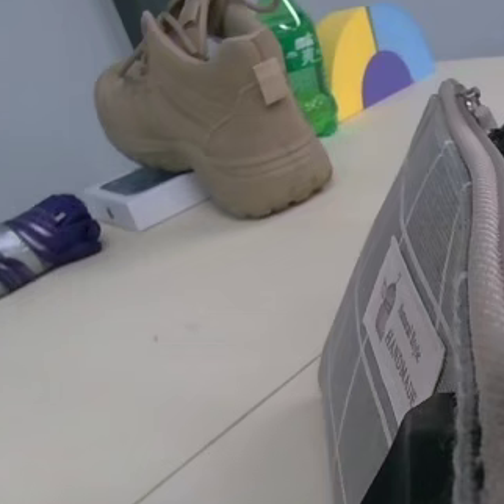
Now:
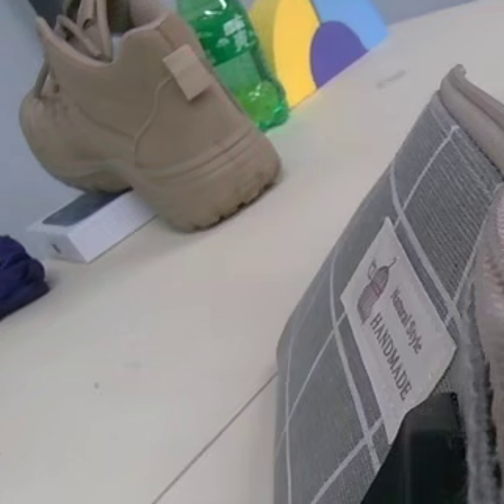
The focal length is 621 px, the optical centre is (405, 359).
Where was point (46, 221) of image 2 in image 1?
[103, 187]
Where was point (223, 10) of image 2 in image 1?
[296, 26]
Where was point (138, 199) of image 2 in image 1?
[194, 181]
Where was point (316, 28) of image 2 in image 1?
[373, 55]
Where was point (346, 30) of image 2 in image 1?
[398, 60]
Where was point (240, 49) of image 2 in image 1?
[306, 63]
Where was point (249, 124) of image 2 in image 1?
[311, 132]
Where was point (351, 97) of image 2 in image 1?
[397, 123]
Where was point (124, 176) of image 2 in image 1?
[189, 159]
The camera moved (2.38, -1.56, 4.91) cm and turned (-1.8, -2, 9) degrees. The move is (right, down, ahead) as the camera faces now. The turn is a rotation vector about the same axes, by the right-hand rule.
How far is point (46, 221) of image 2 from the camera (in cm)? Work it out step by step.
Match in image 1: (103, 187)
Lens distortion: small
With the camera's turn undone = (103, 187) rotated by (1.8, 2, -9) degrees = (103, 216)
Parallax in x = 103 - 46 = 57 px
Pixels from centre = 103 - 405 = -302 px
Depth = (focal length * move right - pixels from centre * move ahead) / parallax = (621 * 2.38 - (-302) * 4.91) / 57 = (1477.98 - (-1482.82)) / 57 = 2960.8 / 57 = 51.9 cm
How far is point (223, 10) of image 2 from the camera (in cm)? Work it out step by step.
Match in image 1: (296, 26)
Lens distortion: too large to triangulate
Depth by eye ≈ 51.9 cm
